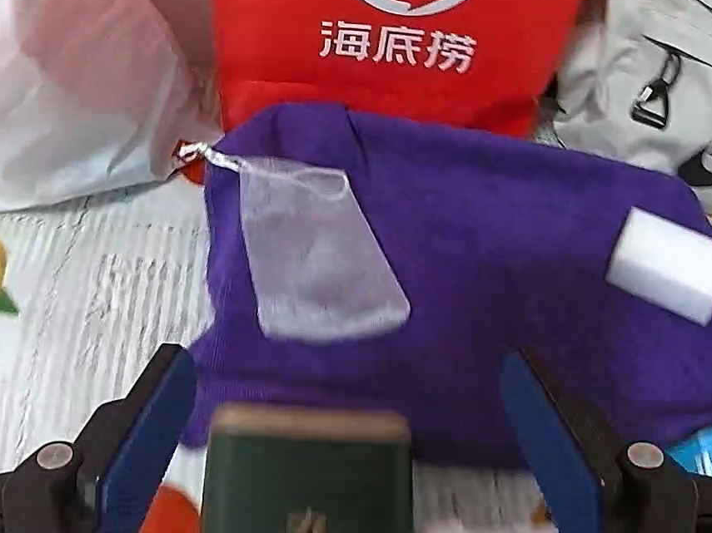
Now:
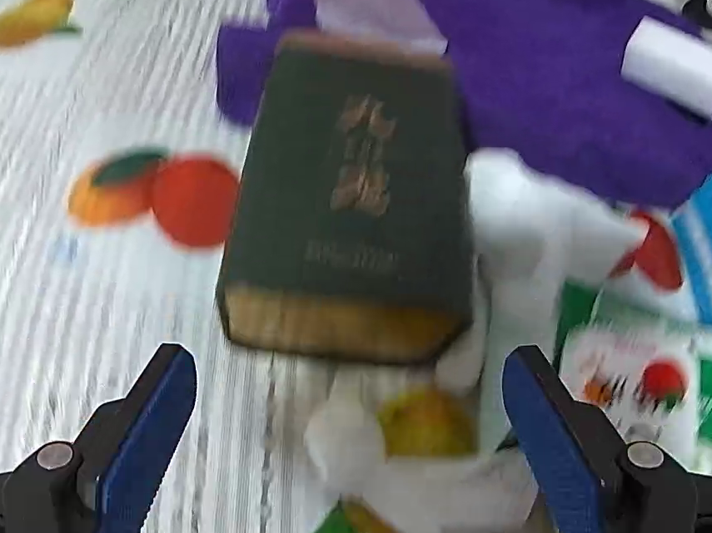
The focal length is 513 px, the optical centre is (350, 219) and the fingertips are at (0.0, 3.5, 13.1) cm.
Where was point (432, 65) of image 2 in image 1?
[382, 430]
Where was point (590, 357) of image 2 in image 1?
out of view
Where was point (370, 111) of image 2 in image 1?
[313, 527]
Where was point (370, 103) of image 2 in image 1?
[312, 518]
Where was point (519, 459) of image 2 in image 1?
out of view
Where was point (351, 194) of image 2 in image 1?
out of view
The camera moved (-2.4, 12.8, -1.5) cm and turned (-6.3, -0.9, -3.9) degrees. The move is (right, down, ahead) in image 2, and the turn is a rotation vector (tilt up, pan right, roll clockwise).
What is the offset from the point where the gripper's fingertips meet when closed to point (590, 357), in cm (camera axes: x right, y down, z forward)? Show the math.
Match in image 1: out of view, so can't triangulate
Depth ~ 17.9 cm
Right of the camera ~ 9.4 cm
Down from the camera ~ 5.4 cm
Offset = (right, down, depth) - fingertips = (9.4, 5.4, 17.9) - (0.0, 3.5, 13.1) = (9.4, 1.9, 4.8) cm
Between the fingers? no
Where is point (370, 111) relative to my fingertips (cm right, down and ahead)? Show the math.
Match in image 1: (313, 527)
Lens distortion: too large to triangulate
Depth ~ 18.4 cm
Right of the camera = (x - centre x) * depth / focal length = (370 - 350) * 18.4 / 513 = 0.7 cm
Down from the camera = (y - centre y) * depth / focal length = (111 - 219) * 18.4 / 513 = -3.9 cm
Offset = (right, down, depth) - fingertips = (0.7, -3.9, 18.4) - (0.0, 3.5, 13.1) = (0.7, -7.4, 5.3) cm
Between the fingers? no
